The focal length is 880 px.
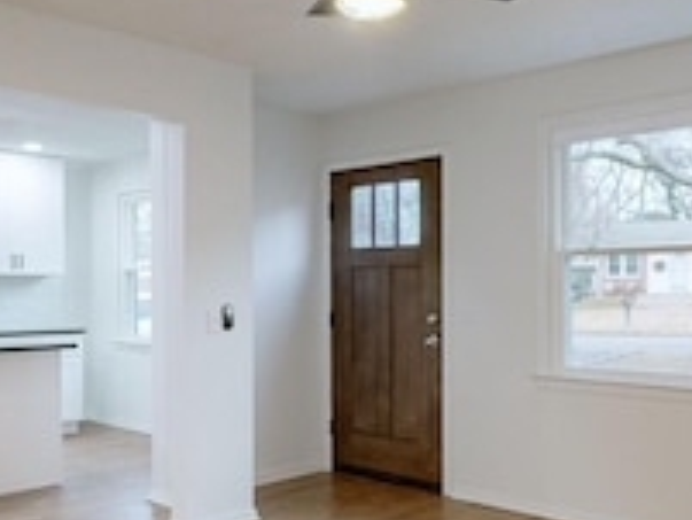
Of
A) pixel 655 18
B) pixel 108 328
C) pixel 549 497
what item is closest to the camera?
pixel 655 18

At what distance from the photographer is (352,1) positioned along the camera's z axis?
2669 mm

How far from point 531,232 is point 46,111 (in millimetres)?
3181

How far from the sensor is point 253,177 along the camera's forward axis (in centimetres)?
541

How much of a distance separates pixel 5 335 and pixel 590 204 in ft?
16.2

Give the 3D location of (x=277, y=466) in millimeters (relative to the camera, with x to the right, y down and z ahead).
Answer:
(-492, 1419, 5938)

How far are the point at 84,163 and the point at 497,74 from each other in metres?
4.35

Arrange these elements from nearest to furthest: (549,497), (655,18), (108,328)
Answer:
(655,18) < (549,497) < (108,328)

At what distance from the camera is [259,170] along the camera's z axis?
19.3 ft

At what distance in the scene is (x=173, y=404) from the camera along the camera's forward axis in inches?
182

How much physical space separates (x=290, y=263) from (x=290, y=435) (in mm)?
1197

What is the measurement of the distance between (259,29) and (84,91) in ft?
2.87

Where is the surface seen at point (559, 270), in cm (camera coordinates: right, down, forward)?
(118, 7, 506)

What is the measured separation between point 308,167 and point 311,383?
1.53 metres

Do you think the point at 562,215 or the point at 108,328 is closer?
the point at 562,215

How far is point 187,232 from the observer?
181 inches

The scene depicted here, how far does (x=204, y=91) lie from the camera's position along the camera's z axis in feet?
15.3

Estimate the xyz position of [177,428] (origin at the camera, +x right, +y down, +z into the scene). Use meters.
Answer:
(-0.91, 0.90, 4.56)

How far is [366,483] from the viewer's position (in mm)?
5816

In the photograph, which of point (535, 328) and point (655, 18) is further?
point (535, 328)

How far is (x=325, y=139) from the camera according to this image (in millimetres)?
6247

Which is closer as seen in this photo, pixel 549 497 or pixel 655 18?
pixel 655 18

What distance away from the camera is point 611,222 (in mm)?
4937
